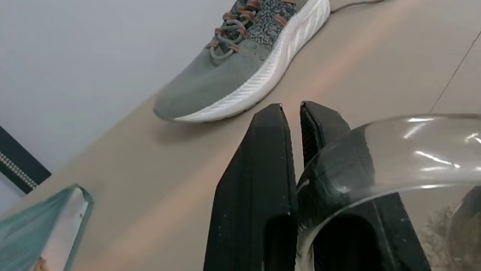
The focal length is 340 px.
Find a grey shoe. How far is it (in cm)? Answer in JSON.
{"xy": [277, 15], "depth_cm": 37.9}
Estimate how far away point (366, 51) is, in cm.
34.5
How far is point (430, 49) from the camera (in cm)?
30.2
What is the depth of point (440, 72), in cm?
27.2
